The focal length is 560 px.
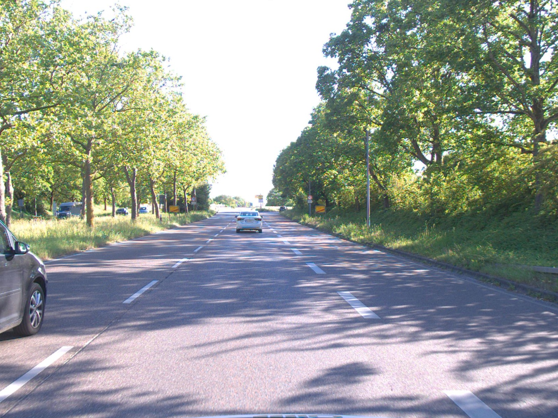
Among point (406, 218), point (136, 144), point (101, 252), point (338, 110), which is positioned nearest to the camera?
point (101, 252)

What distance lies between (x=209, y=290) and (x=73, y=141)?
25.3 m

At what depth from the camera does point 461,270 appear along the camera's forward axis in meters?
15.1

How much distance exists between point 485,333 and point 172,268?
33.0 feet

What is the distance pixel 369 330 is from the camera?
773 centimetres

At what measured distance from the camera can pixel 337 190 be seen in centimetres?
5758

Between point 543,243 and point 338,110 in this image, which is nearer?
point 543,243

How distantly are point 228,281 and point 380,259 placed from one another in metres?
8.14

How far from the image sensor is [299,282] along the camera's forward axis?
1284 cm

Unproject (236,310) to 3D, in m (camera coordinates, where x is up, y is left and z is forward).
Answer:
(-1.56, 0.68, 9.03)

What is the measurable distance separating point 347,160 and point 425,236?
19.9 m

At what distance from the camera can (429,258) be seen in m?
18.4

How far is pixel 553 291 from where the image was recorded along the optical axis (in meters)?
10.8

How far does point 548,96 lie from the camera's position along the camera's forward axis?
21672 mm

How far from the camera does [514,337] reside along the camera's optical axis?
7.39 meters

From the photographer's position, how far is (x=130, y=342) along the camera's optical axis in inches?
266

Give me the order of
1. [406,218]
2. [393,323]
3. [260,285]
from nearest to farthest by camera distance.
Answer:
[393,323] < [260,285] < [406,218]

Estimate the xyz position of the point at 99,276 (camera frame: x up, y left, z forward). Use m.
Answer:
(-1.57, 4.35, 13.57)

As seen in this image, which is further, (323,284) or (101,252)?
(101,252)

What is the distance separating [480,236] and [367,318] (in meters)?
15.3

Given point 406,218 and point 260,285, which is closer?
point 260,285

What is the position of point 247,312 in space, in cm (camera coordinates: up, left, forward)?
(-159, 50, 903)

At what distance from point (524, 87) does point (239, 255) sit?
10994mm
